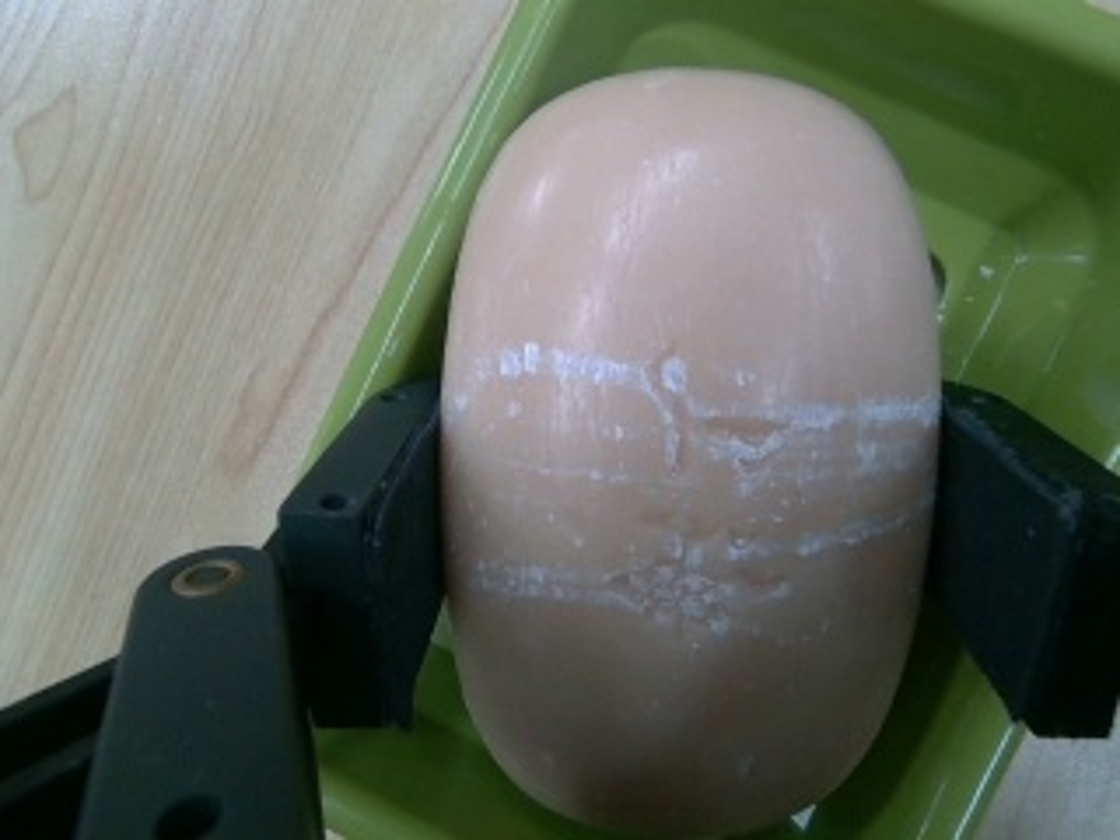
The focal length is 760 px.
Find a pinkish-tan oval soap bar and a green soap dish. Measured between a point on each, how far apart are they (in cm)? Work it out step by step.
Pinkish-tan oval soap bar: pixel (691, 369), depth ≈ 6.7 cm
Green soap dish: pixel (1079, 141), depth ≈ 9.6 cm
Gap across the image ≈ 6.2 cm
Depth gap = 9.6 − 6.7 = 2.9 cm
Straight-line distance = √(gap across the image² + depth gap²) = √(6.2² + 2.9²) = 6.8 cm
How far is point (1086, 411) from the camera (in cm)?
9.1
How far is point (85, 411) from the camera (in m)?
0.138
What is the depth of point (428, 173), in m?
0.131
